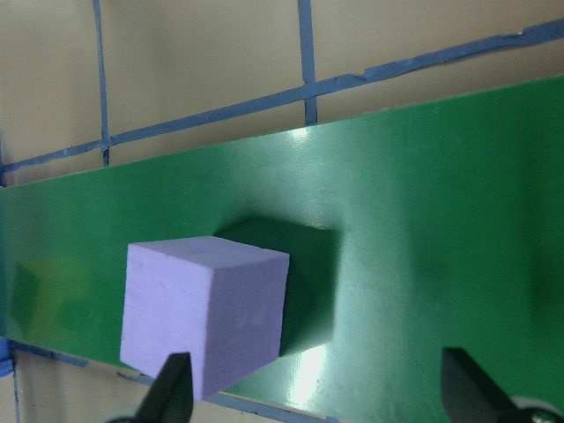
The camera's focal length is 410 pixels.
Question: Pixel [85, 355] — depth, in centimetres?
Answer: I'd say 33.1 cm.

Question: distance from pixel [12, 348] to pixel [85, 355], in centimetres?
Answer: About 31.2 cm.

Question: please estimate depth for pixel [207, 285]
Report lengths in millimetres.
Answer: It's 174 mm away.

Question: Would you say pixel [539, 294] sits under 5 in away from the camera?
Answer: nope

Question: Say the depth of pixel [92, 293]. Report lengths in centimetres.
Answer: Close to 32.7 cm.

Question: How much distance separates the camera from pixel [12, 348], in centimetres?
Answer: 55.2 cm, roughly.

